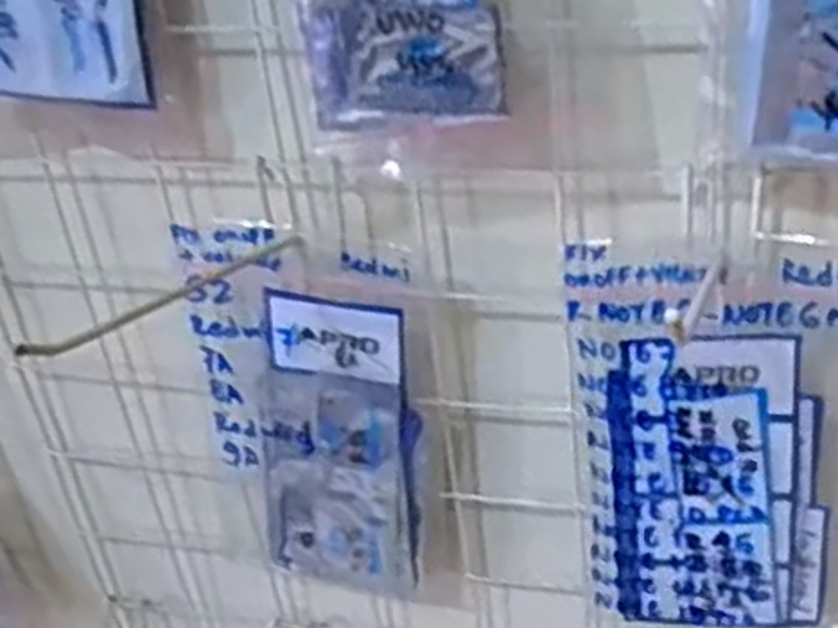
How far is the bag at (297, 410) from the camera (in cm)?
53.3
